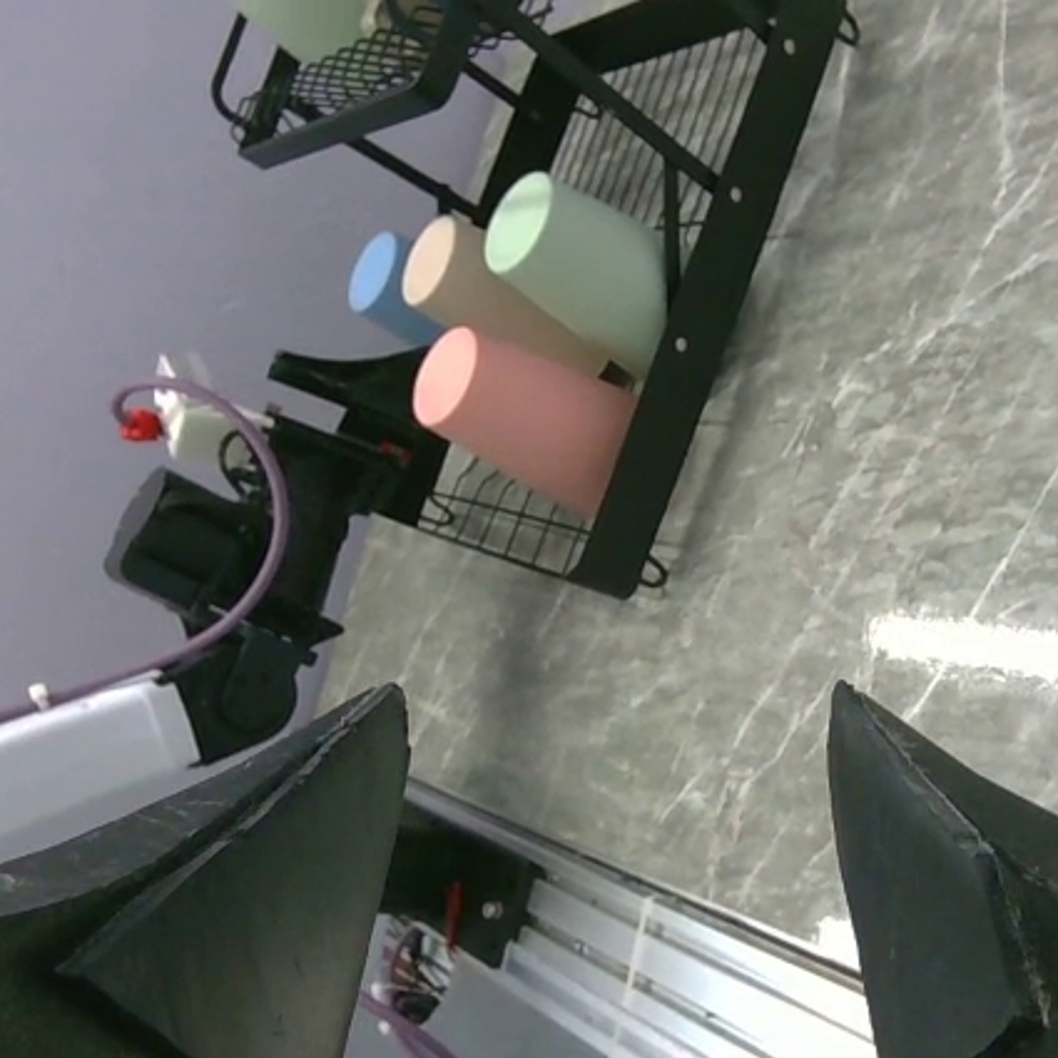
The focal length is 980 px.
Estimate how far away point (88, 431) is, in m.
0.776
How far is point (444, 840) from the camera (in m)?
0.662
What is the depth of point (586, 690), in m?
0.634
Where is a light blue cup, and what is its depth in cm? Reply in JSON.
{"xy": [374, 280], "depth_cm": 66.6}
